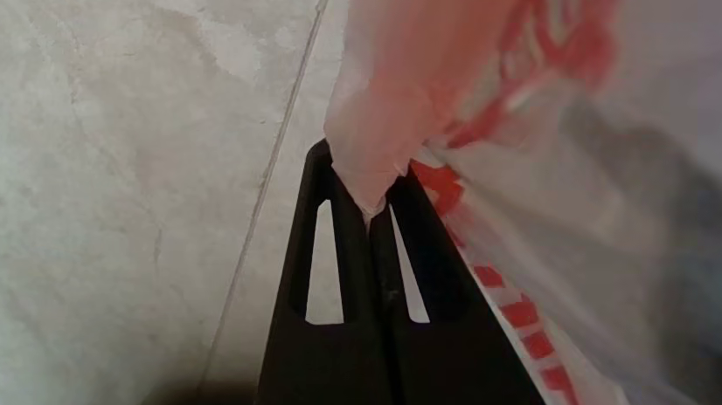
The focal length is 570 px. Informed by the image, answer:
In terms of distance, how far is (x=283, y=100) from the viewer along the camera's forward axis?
37.1 cm

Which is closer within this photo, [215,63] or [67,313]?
[215,63]

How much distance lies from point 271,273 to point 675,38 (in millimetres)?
317

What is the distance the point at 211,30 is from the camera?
348 mm

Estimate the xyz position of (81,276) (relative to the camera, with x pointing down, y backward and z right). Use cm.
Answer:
(6.4, -47.4, -24.3)

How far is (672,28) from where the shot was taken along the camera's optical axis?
26.9cm

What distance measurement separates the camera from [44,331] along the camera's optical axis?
0.515 m

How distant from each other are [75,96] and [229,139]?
11.4cm

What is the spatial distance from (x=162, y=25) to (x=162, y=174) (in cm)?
11.4

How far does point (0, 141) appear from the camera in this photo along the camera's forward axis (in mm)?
407

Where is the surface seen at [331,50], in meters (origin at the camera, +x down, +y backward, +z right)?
(-0.094, -0.348, -0.019)

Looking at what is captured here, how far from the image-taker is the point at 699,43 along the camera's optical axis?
267 mm

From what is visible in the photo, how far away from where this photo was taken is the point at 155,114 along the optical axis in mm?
385

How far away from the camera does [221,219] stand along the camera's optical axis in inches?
16.97

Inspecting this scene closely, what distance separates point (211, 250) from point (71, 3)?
207 mm

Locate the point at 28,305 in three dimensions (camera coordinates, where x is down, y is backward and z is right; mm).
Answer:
(95, -498, -306)

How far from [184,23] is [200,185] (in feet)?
0.400

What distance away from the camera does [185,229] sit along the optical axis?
0.439 metres

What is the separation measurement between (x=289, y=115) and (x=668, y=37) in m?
0.217

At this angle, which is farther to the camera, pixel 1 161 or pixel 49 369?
pixel 49 369
